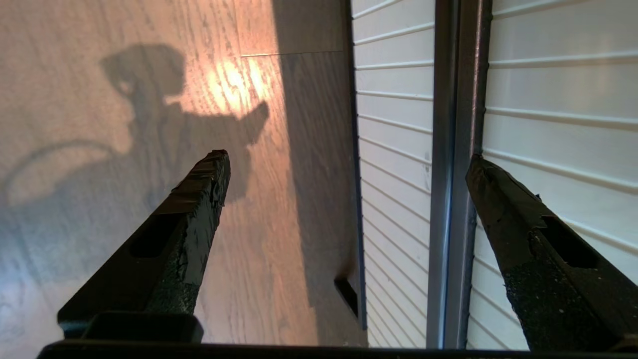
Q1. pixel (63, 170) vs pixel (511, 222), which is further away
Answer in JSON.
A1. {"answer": "pixel (63, 170)"}

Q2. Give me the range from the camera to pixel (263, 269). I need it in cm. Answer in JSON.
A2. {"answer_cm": 45.1}

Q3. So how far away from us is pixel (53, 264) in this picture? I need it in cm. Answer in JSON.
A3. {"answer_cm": 35.8}

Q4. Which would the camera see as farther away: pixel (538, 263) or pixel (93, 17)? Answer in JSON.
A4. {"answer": "pixel (93, 17)"}

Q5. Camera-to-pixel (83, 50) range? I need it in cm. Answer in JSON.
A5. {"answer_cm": 31.9}

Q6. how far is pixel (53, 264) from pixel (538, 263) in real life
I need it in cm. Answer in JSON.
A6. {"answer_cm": 45.7}

